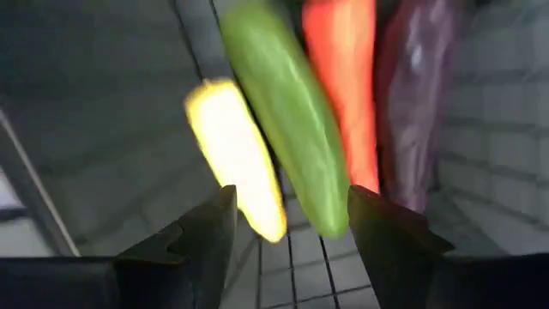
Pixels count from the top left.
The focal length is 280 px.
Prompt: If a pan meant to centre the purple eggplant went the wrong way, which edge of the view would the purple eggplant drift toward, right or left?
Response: right

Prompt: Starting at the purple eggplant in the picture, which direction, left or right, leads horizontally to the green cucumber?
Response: left

